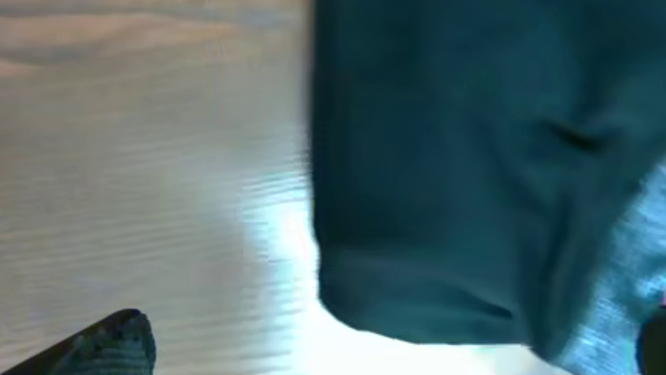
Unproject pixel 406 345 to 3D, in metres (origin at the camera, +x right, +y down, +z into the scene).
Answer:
(0.041, 0.086, 0.283)

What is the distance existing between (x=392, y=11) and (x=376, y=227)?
0.321ft

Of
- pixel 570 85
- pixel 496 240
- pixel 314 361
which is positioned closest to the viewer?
pixel 570 85

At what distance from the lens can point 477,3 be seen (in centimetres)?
20.6

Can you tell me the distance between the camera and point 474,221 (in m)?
0.231

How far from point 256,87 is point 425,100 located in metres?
0.074

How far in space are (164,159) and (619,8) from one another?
0.680ft

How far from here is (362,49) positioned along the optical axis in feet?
0.719

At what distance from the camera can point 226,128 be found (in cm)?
23.6

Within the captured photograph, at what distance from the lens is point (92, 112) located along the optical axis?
0.761 ft

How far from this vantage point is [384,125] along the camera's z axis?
0.228 metres

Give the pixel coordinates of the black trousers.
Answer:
(490, 139)

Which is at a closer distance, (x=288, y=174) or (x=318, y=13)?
(x=318, y=13)

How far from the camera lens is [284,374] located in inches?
11.33

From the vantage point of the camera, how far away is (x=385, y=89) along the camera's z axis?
22.3 cm

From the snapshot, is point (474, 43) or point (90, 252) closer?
point (474, 43)

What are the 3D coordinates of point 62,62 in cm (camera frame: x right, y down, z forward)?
(-11.1, -5.2, 22.4)

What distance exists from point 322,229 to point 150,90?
0.099 meters
